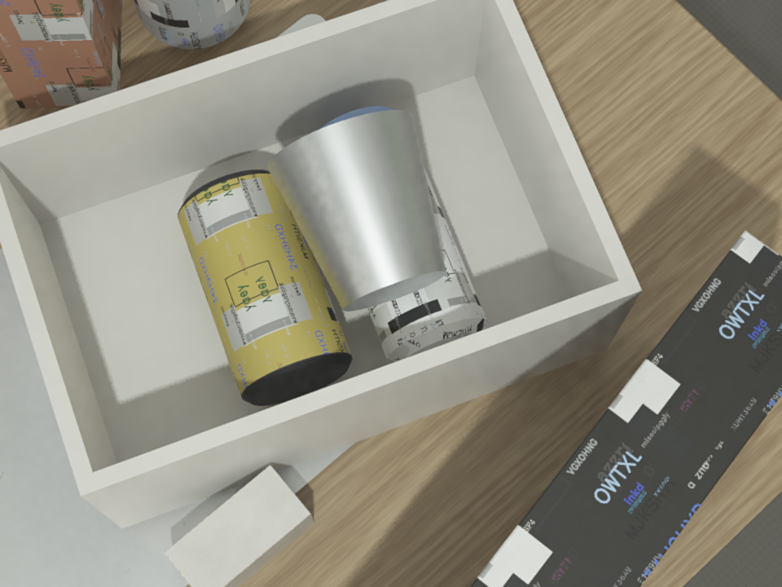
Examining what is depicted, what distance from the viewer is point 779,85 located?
1.914 metres

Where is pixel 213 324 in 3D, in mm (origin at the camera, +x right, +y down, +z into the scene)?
(-105, 18, 857)

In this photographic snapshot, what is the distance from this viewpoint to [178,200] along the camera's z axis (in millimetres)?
879

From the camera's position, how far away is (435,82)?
0.893 meters

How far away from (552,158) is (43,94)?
12.45 inches

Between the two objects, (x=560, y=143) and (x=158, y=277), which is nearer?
(x=560, y=143)

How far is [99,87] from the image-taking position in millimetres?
873

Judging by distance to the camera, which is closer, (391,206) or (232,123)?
(391,206)

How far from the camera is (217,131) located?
0.843m

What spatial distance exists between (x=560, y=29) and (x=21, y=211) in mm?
353

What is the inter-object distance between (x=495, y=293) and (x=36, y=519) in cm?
29.7

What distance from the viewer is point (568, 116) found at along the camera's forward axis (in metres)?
0.900

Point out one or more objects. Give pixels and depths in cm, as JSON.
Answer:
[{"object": "block", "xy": [241, 534], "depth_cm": 78.5}, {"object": "can", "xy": [263, 289], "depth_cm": 79.4}]

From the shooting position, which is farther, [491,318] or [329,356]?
[491,318]

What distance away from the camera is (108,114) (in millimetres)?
773

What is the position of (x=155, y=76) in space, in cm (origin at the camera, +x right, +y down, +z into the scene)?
(-14.7, -13.6, 90.6)

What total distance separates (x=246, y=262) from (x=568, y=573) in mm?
276

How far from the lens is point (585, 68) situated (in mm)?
910
